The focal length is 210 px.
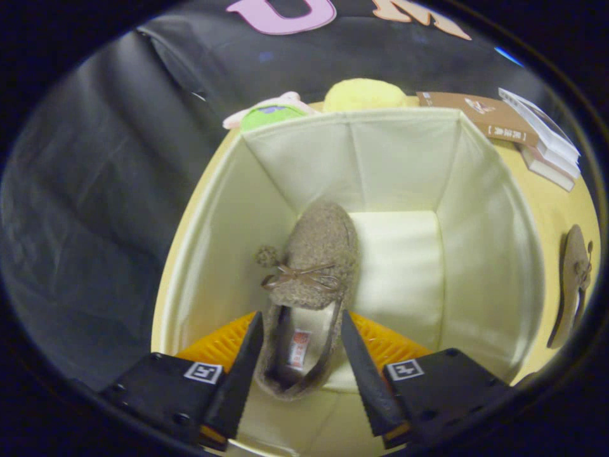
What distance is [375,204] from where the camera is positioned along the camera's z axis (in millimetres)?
250

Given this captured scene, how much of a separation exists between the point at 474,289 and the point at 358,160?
0.553 ft

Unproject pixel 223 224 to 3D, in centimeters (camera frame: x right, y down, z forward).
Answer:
(-6.3, -0.4, 15.4)

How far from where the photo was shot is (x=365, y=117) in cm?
13.6

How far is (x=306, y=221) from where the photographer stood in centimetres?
22.7

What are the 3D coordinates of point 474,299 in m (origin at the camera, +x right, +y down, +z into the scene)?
(0.137, 0.064, 0.115)

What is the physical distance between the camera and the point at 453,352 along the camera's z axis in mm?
58

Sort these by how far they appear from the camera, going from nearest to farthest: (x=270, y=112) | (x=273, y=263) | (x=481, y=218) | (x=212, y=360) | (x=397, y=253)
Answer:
1. (x=212, y=360)
2. (x=481, y=218)
3. (x=273, y=263)
4. (x=397, y=253)
5. (x=270, y=112)

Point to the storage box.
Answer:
(484, 254)

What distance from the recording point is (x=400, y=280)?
0.22 metres

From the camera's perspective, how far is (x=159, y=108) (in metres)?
0.47

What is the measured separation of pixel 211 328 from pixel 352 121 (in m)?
0.21

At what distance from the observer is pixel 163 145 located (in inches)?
22.04

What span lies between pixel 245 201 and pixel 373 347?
0.16 meters

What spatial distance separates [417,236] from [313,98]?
622 mm

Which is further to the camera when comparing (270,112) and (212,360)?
(270,112)

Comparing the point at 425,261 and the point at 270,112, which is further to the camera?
the point at 270,112

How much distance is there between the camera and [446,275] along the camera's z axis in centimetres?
19.1
